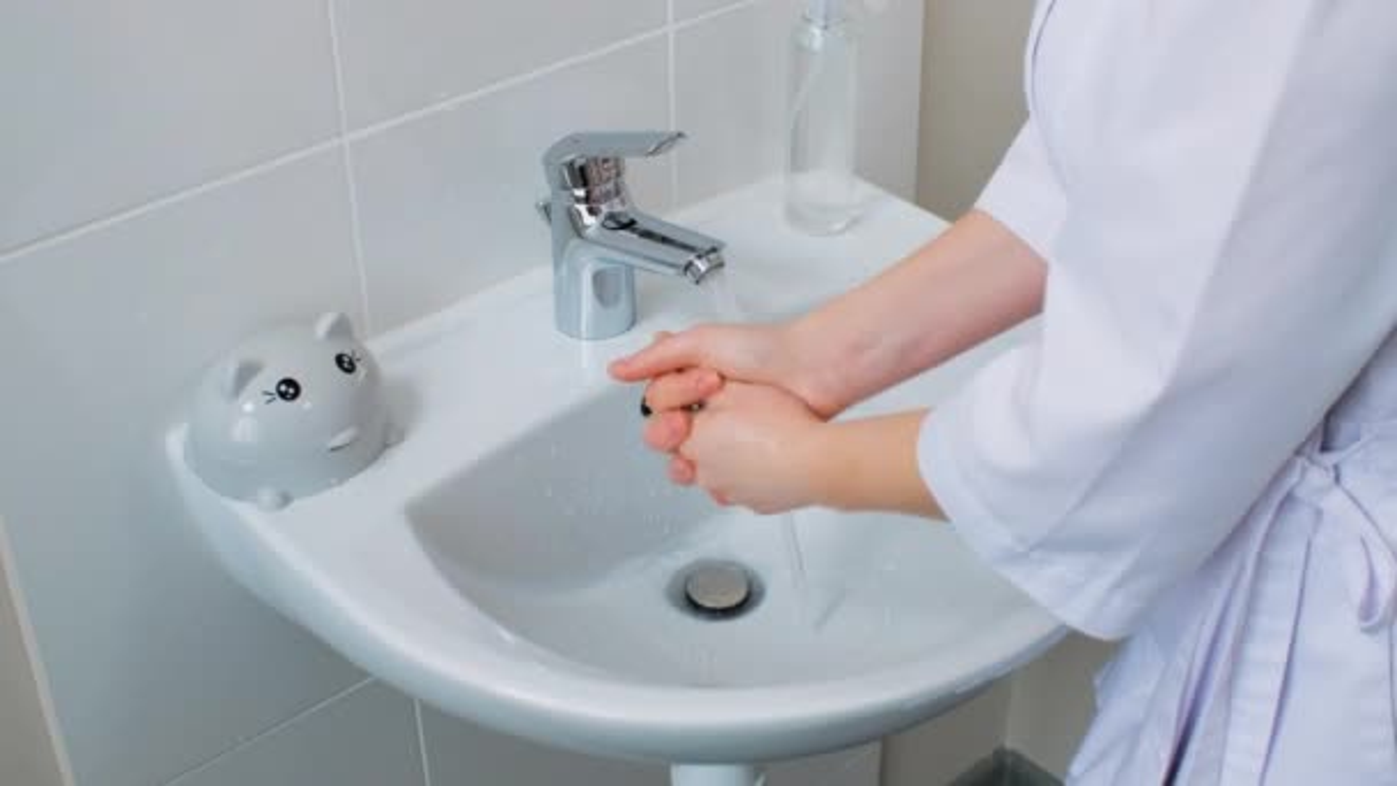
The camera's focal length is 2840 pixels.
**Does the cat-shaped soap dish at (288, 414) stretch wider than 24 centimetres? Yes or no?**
no

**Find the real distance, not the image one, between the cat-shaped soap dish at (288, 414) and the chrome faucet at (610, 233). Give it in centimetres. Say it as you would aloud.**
twenty-four centimetres

